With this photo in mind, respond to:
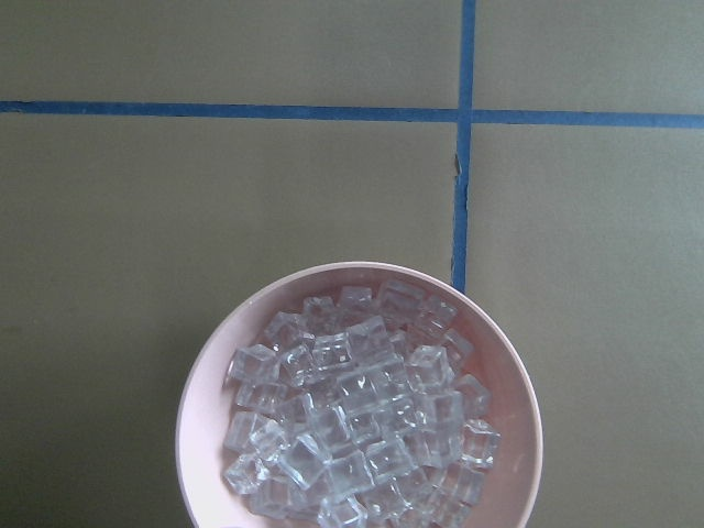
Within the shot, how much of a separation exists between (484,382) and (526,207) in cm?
13.5

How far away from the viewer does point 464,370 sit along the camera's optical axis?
32.8 centimetres

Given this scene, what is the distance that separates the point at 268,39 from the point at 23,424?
0.35m

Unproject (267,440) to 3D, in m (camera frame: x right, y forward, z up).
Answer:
(-0.055, 0.326, -0.114)

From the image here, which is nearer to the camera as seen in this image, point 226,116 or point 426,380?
point 426,380

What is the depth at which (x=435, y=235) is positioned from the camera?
14.99 inches

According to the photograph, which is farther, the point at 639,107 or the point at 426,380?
the point at 639,107

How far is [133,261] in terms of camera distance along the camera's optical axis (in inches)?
15.30

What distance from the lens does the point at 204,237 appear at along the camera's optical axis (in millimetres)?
387

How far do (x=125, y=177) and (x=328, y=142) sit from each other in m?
0.16

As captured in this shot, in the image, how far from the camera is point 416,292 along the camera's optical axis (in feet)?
1.02

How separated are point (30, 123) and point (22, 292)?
13.1 cm

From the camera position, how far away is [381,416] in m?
0.32

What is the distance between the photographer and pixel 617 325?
0.37 m

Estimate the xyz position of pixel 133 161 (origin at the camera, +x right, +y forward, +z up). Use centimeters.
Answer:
(-16.9, 39.0, 7.8)

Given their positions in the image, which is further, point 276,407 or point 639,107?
point 639,107

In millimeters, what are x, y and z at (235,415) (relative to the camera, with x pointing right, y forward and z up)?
(-78, 338, -102)

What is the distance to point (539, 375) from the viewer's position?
0.38 meters

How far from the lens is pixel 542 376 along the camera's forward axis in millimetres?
375

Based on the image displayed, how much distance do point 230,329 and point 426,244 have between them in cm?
16.1

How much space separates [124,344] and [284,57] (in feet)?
0.82
